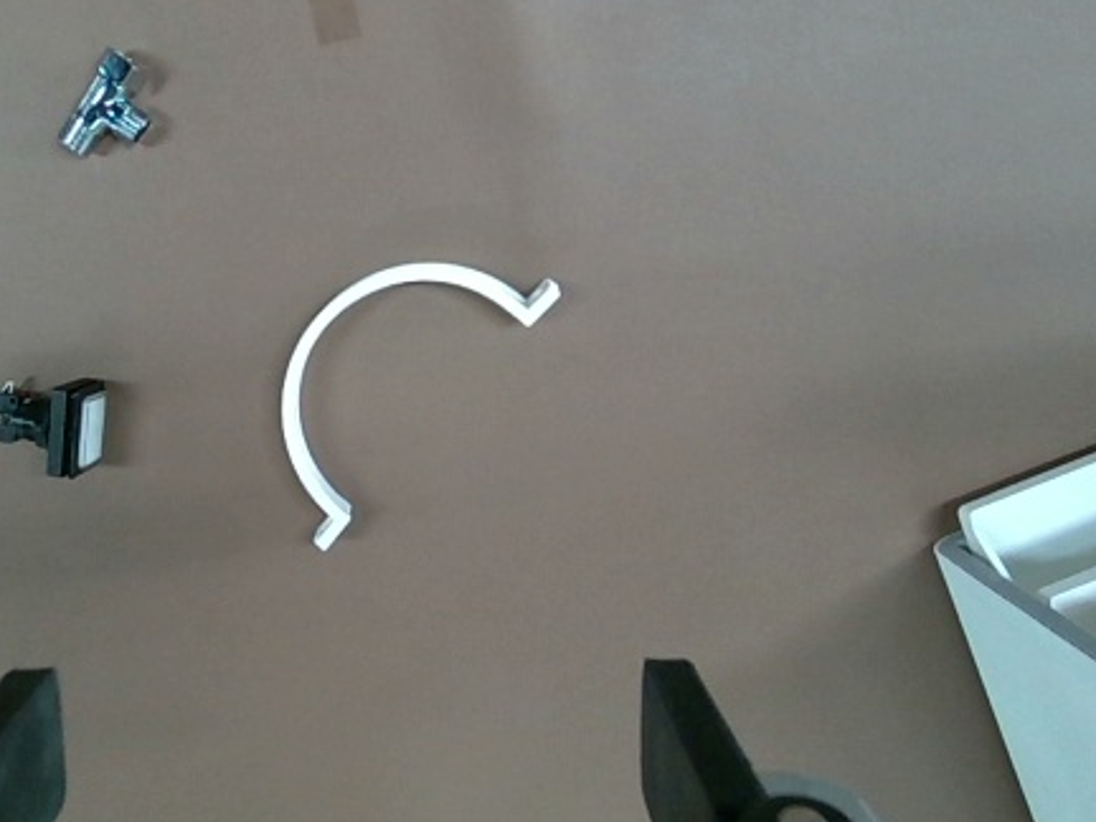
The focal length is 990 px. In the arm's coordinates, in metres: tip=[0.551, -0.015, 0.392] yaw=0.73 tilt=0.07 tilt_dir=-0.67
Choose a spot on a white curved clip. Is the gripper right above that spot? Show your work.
White curved clip: at (414, 275)
Going straight down, the gripper lands at: (392, 310)
Error right in the picture ≈ 0.013 m
Error up in the picture ≈ 0.021 m
Picture right, in the arm's axes = (cos(yaw), sin(yaw)) = (cos(0.73), sin(0.73)) = (0.745, 0.667)
Picture up, in the arm's axes = (-sin(yaw), cos(yaw)) = (-0.667, 0.745)
Move = error right × picture right + error up × picture up = 0.013 × (0.745, 0.667) + 0.021 × (-0.667, 0.745) = (-0.004, 0.024) m
Goal = tip + move = (0.551, -0.015) + (-0.004, 0.024) = (0.547, 0.009) m
Length of the move = √((-0.004)² + 0.024²) = 0.024 m
Lined up (within 0.02 m)? 0.024 ≥ 0.02, so no
